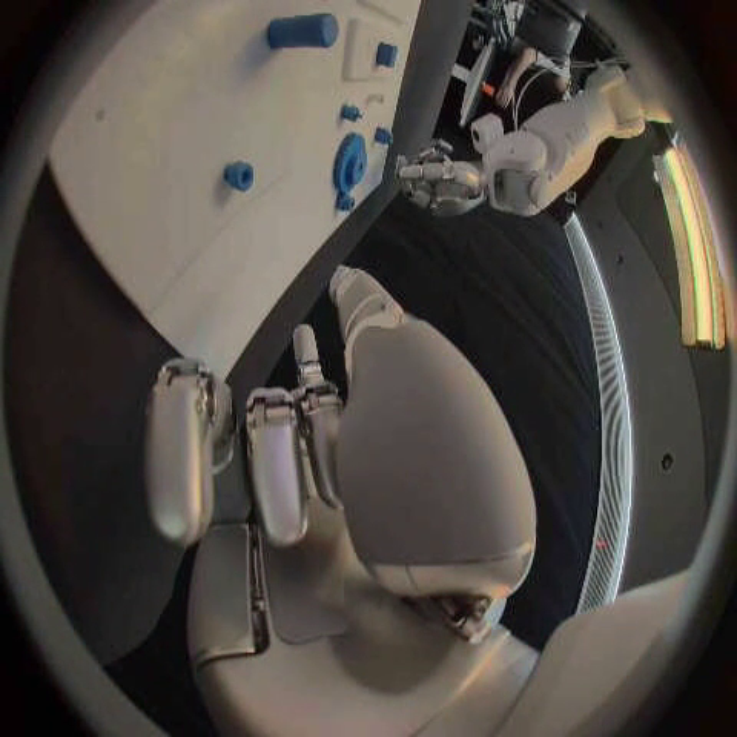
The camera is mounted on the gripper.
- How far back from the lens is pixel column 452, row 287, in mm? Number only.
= 877
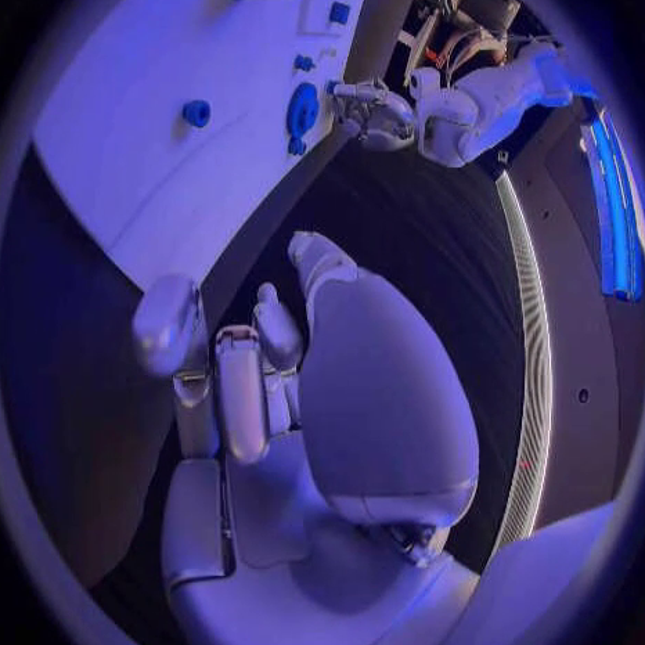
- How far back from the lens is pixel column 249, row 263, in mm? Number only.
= 306
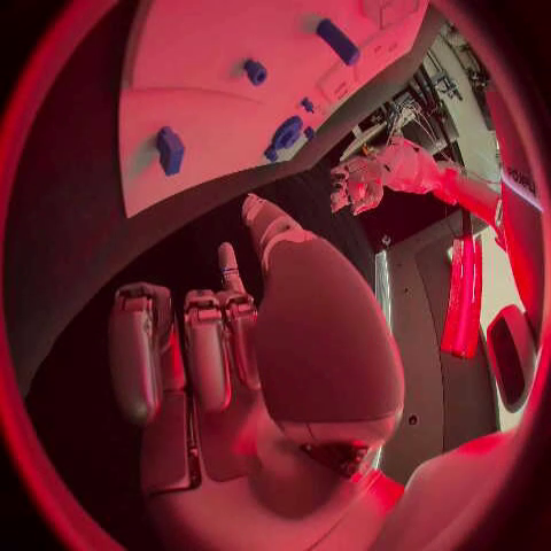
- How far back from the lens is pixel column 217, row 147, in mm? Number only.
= 154
